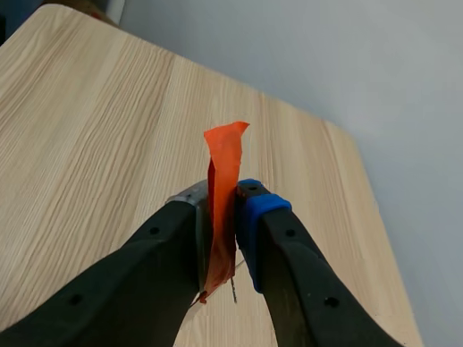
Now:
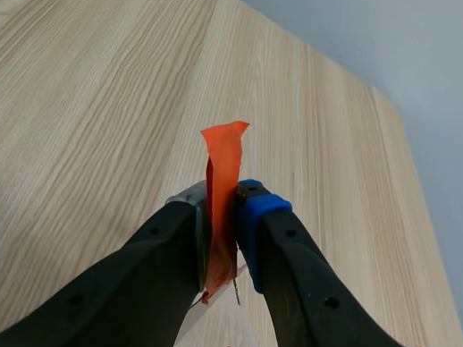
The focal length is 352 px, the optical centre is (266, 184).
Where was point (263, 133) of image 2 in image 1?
hidden
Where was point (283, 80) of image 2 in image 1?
hidden
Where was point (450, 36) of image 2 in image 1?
[385, 70]
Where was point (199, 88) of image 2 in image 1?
[159, 151]
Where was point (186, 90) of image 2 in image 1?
[147, 155]
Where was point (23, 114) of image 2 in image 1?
[3, 200]
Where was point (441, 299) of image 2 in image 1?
[401, 311]
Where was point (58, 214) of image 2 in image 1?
[38, 282]
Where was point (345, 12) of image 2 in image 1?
[292, 58]
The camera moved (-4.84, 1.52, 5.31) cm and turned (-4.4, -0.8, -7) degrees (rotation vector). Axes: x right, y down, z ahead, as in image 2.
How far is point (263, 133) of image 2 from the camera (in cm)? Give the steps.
Same point in image 1: hidden, so can't triangulate
Depth by eye ≈ 41.3 cm
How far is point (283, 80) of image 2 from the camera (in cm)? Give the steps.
Same point in image 1: hidden, so can't triangulate
Depth by eye ≈ 50.2 cm
